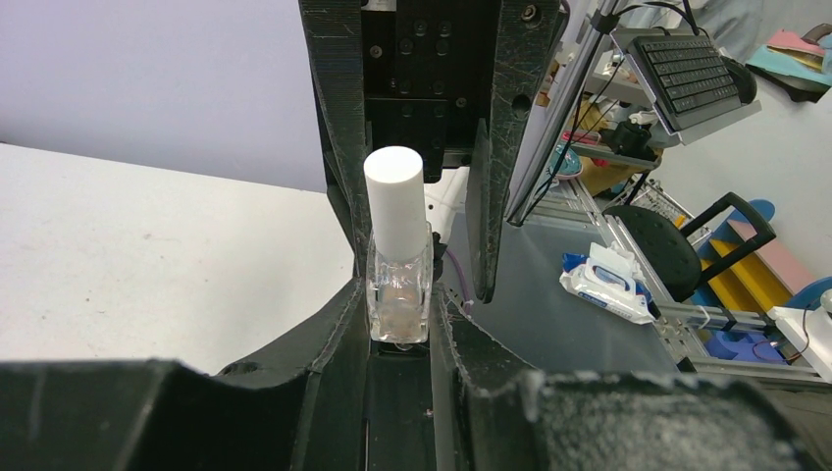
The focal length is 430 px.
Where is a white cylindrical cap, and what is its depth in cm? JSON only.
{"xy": [393, 162], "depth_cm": 11.0}
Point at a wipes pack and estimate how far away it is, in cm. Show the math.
Location: (601, 277)
Edge pixels: (564, 254), (649, 294)
Size in the image = √((649 - 564)² + (294 - 254)²) = 94 px
Real size ≈ 16.4 cm
Distance = focal length × real size / size in the image = 430 × 16.4 / 94 = 75.0 cm
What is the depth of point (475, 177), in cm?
18.8
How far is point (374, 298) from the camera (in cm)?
13.6
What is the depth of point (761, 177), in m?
2.09
